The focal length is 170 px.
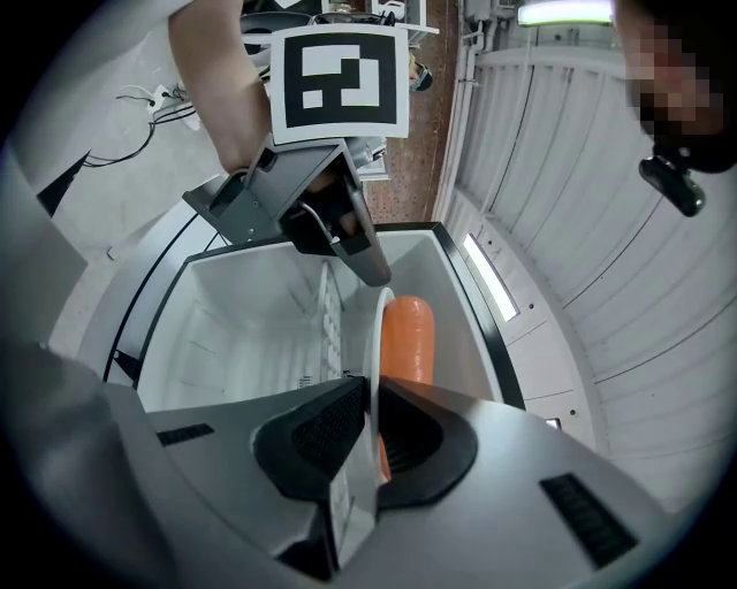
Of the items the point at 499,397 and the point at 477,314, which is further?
the point at 477,314

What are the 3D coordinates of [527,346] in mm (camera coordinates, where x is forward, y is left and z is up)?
(1520, -1798, -610)

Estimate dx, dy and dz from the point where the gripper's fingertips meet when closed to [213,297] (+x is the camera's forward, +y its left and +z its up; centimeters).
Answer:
(15.7, 28.6, 4.5)

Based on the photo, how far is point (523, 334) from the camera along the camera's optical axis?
1597 millimetres

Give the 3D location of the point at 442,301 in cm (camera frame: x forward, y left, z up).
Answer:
(21.2, -9.4, -1.1)

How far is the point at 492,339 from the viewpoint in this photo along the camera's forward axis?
0.150 meters

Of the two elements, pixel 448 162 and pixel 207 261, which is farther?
pixel 448 162

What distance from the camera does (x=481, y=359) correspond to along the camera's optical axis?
0.141 meters

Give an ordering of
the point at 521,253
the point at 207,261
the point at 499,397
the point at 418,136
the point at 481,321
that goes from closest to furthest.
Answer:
the point at 499,397
the point at 481,321
the point at 207,261
the point at 521,253
the point at 418,136

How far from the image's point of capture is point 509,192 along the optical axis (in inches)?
59.76

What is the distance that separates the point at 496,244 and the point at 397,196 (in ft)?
5.713

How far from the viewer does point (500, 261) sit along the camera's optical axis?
74.74 inches

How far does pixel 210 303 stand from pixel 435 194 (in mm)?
3348

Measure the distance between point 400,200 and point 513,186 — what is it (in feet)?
5.814

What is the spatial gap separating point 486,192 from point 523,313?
65.15 inches

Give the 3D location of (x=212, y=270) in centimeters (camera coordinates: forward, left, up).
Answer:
(22.9, 25.9, 3.7)

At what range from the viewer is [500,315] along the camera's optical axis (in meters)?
1.998

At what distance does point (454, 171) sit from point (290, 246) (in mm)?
2807

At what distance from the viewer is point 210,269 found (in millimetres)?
225

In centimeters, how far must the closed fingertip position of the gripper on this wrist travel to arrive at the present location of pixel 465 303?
13.8

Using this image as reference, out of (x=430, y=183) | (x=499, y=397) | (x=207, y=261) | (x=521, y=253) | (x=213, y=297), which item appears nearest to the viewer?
(x=499, y=397)

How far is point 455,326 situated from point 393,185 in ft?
9.793

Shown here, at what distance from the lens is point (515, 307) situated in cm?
137.6

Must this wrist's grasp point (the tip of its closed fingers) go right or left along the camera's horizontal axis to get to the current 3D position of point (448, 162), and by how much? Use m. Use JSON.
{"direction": "right", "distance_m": 1.153}

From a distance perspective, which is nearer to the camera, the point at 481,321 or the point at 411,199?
the point at 481,321

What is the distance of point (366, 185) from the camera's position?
99.47 inches

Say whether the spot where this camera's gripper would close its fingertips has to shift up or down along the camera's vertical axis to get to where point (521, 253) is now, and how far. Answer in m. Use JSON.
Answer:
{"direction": "up", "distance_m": 0.470}
